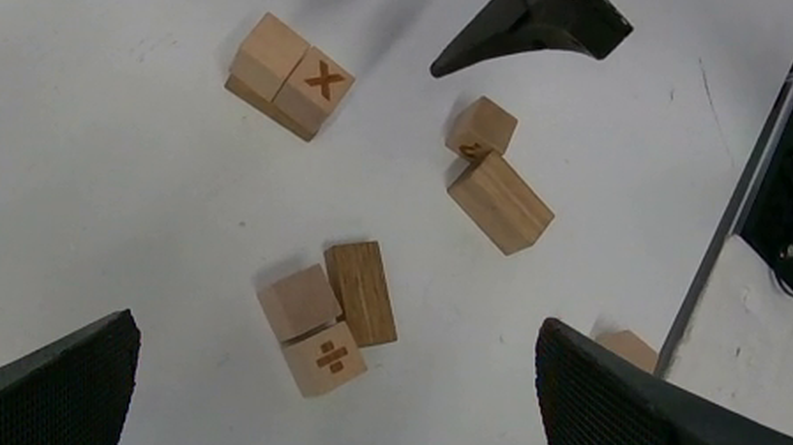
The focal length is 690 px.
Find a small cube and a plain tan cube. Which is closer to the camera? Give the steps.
Small cube: at (493, 195), depth ~ 42.9 cm
Plain tan cube: at (324, 359), depth ~ 36.1 cm
Compare the depths: 36.1 < 42.9
Closer: plain tan cube
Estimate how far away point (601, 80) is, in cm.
53.3
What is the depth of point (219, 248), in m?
0.382
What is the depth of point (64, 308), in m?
0.344
